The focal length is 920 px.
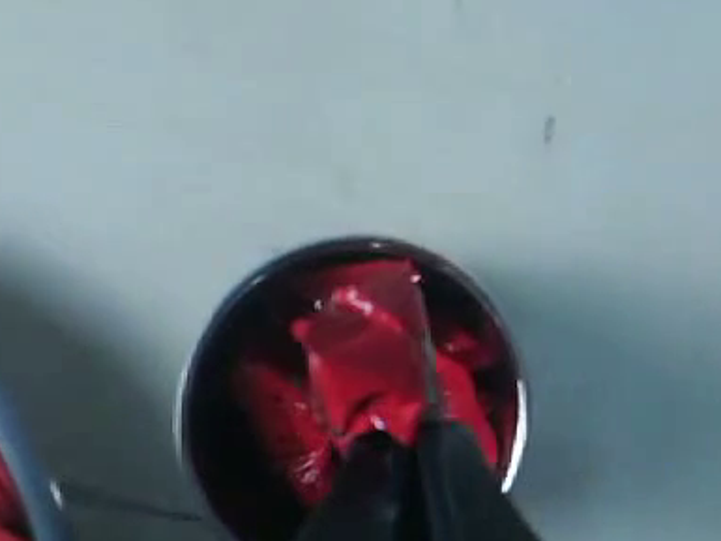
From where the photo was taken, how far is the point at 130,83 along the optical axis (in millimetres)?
257

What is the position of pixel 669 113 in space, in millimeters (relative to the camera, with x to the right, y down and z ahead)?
(86, -44, 251)

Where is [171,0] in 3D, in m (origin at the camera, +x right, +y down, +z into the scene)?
(-0.052, -0.075, 0.258)

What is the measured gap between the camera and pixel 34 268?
25.5cm

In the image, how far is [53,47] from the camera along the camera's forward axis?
0.848 ft

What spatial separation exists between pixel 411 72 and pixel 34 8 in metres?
0.105

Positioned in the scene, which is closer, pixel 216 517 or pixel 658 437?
pixel 216 517

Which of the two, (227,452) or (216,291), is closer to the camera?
(227,452)

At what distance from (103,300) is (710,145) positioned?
0.171 meters

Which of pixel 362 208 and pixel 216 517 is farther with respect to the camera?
pixel 362 208

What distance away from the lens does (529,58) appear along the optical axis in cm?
25.3

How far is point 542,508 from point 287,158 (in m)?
0.117

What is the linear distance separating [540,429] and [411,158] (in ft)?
0.268

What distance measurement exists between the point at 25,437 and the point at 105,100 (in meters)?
0.094

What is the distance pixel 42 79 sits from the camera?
0.258 m

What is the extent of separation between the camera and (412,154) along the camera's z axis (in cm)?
25.3

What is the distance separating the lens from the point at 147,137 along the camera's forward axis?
256 millimetres

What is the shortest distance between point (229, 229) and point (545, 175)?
3.46 inches

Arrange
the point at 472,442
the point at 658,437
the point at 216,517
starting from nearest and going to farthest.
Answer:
the point at 472,442 < the point at 216,517 < the point at 658,437

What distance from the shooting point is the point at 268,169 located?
0.834 feet

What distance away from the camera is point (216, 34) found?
257 millimetres

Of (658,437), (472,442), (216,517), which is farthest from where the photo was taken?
(658,437)

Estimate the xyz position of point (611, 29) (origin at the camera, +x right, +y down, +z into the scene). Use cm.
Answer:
(7.0, -6.8, 25.3)
